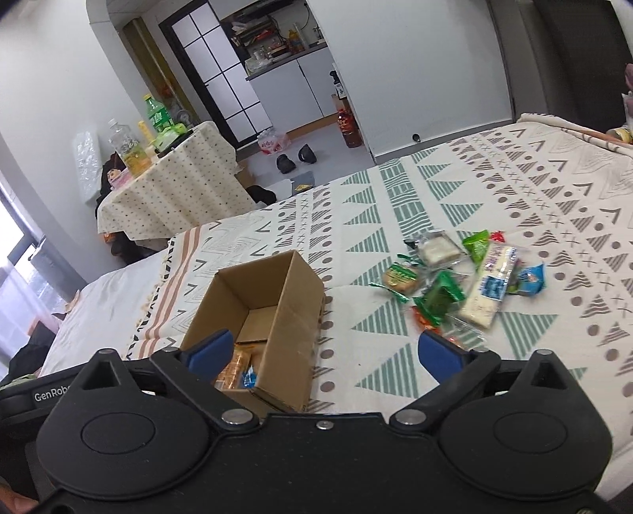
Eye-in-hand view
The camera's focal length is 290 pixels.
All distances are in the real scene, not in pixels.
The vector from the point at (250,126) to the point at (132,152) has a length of 102.8 inches.
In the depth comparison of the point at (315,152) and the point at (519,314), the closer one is the point at (519,314).
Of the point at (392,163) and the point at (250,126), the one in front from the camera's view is the point at (392,163).
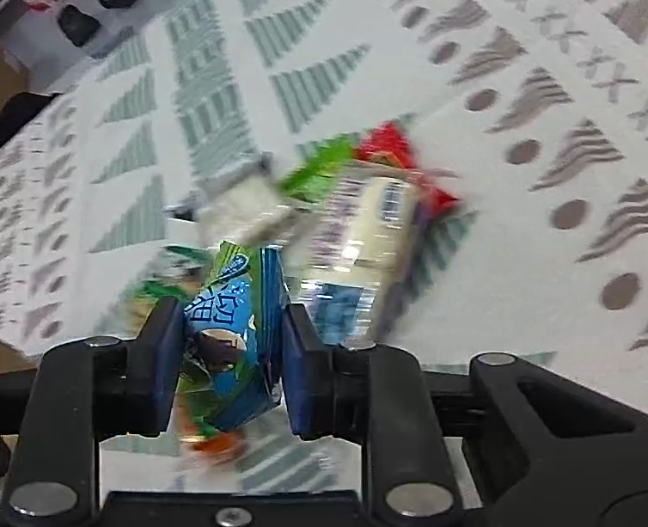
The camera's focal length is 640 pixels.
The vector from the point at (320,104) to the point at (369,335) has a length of 7.3 inches.
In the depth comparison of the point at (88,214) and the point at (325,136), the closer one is the point at (325,136).
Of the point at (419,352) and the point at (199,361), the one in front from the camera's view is the point at (199,361).
